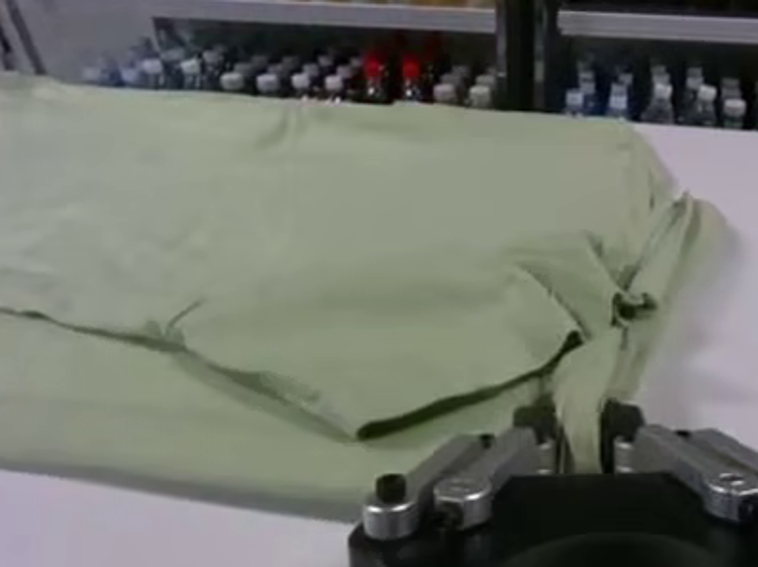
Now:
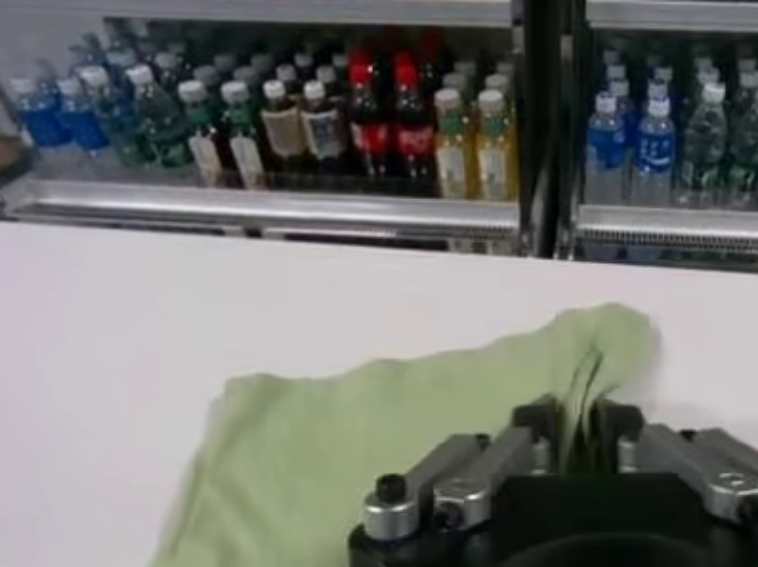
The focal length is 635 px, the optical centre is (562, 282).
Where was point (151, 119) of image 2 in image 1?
hidden
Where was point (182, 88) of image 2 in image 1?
[224, 78]
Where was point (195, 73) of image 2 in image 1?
[235, 67]
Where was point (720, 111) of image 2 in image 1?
[669, 107]
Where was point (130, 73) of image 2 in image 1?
[182, 65]
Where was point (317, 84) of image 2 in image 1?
[337, 78]
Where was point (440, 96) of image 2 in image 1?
[438, 88]
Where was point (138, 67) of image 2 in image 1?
[188, 60]
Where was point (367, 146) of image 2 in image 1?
hidden
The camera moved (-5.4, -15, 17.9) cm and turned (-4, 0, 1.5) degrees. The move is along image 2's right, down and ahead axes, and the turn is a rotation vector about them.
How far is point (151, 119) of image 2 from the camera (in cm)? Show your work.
In image 1: hidden, so can't triangulate
Depth ~ 106.3 cm
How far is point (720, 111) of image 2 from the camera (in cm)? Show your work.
In image 1: (669, 107)
Lens distortion: small
With the camera's turn undone = (669, 107) rotated by (4, 0, -1.5) degrees = (666, 55)
Shift in y = 55 - 111 = -56 px
Pixels from centre = 55 - 282 = -227 px
Depth = (focal length * move down - pixels from centre * move ahead) / shift = (635 * (-15) - (-227) * 17.9) / (-56) = (-9525 - (-4063.3)) / (-56) = -5461.7 / (-56) = 97.5 cm
